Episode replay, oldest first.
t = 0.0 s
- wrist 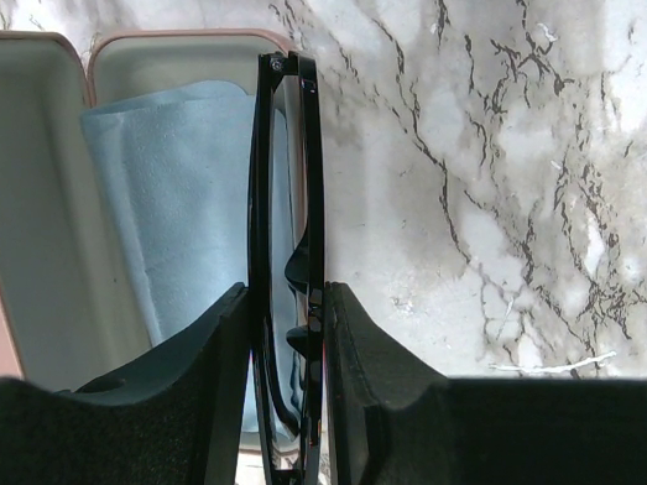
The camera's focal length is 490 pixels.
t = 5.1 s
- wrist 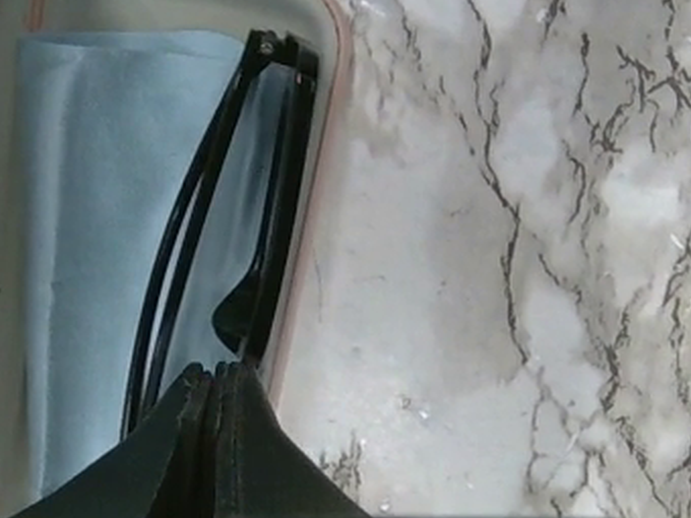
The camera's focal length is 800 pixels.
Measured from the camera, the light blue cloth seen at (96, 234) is 180 mm away.
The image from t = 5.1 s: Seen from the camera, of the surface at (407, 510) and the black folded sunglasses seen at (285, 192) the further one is the surface at (407, 510).
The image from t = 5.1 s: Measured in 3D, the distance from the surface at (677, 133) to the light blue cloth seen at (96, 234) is 129 mm.
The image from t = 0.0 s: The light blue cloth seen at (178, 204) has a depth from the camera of 174 mm.
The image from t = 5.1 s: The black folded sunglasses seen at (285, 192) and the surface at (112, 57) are 48 mm apart.
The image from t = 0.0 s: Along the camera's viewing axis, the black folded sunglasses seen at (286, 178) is 148 mm out.
